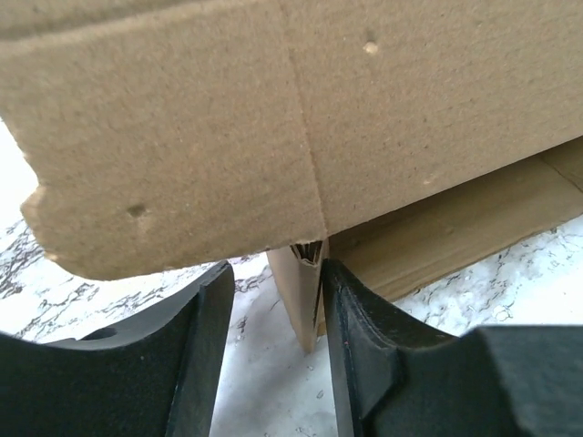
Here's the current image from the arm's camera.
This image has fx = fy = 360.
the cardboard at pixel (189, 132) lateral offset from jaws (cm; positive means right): -1.3
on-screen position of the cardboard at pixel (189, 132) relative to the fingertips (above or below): above
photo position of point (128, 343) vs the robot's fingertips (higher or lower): lower
